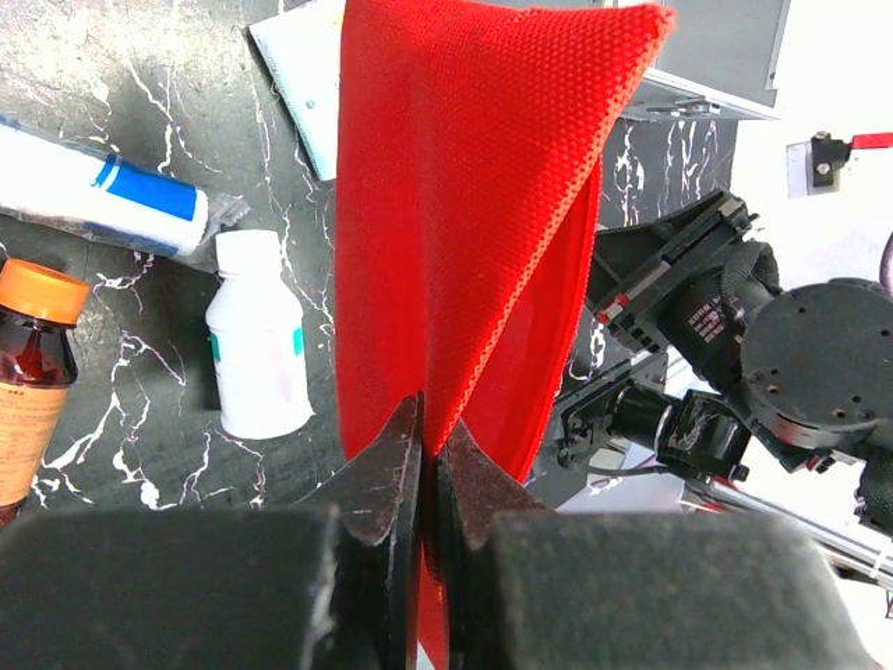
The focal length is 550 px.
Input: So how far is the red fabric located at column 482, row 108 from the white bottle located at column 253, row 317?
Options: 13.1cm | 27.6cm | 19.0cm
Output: 19.0cm
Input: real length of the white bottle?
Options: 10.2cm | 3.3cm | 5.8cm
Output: 10.2cm
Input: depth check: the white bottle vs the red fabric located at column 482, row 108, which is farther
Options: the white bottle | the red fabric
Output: the white bottle
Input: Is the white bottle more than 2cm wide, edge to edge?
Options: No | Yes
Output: Yes
